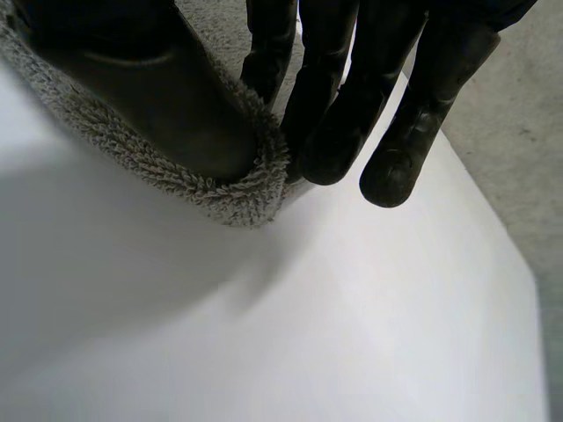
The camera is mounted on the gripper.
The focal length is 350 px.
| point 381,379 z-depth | 22.0cm |
